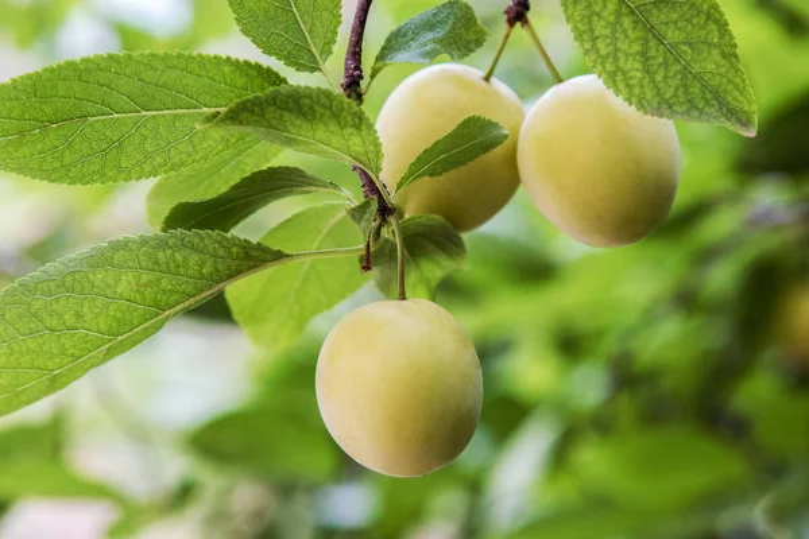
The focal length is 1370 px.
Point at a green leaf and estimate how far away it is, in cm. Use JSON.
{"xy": [246, 200], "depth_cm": 28.2}
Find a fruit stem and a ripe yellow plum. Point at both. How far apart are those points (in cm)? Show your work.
Fruit stem: pixel (399, 255), depth ≈ 27.4 cm
Ripe yellow plum: pixel (399, 387), depth ≈ 26.3 cm
Offset in the image plane ≈ 2.5 cm
Depth offset = 27.4 − 26.3 = 1.1 cm
Straight-line distance = √(offset in the image plane² + depth offset²) = √(2.5² + 1.1²) = 2.7 cm
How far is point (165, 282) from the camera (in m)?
0.262
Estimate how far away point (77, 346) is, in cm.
26.2
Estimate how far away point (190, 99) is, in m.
0.266
